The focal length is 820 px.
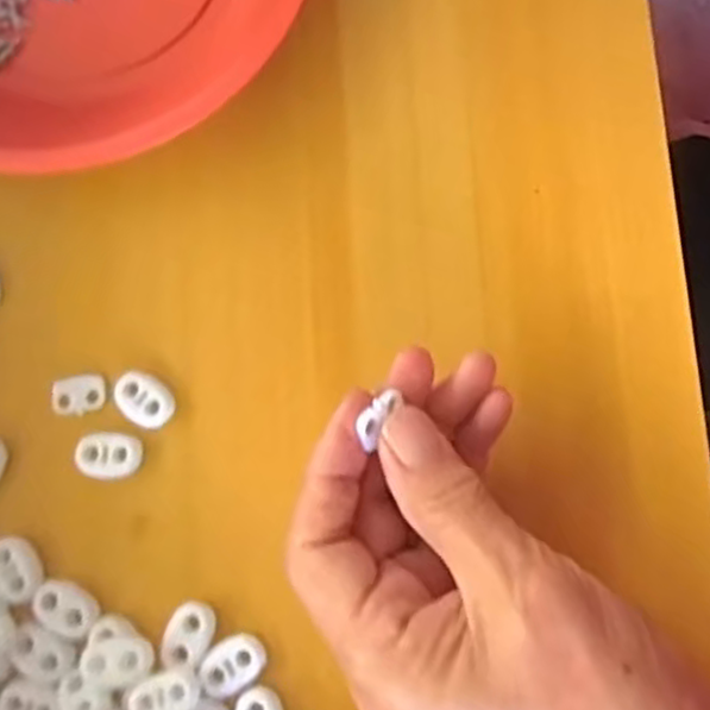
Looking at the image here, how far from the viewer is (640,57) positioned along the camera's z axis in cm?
28.4

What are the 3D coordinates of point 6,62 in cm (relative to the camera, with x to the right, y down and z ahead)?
(-13.4, -11.5, 33.1)

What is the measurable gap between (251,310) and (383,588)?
122 mm

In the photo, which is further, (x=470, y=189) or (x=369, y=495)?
(x=470, y=189)

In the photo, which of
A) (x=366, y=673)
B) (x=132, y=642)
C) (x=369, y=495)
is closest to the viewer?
(x=366, y=673)

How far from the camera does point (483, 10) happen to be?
0.30m

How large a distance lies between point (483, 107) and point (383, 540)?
6.32 inches

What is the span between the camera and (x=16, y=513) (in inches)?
12.28

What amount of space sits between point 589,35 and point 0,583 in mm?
284

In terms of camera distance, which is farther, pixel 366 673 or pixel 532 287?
pixel 532 287

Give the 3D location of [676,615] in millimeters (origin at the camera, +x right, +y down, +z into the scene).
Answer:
(106, 85, 269)

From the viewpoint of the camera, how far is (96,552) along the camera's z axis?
0.31 meters

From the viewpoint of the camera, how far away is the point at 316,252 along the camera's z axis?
1.027ft

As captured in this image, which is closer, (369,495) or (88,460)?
(369,495)

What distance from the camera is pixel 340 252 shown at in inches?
12.28

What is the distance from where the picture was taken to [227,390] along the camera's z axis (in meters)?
0.31

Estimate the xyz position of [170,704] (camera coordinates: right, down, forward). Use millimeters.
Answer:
(-56, 109, 287)

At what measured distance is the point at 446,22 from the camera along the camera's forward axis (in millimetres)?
305

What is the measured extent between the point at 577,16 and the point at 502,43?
0.100 feet

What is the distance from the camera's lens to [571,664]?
210 mm

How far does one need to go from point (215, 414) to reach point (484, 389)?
10.3 centimetres

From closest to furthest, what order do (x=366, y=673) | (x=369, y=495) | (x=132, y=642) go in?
1. (x=366, y=673)
2. (x=369, y=495)
3. (x=132, y=642)

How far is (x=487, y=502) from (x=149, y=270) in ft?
0.52
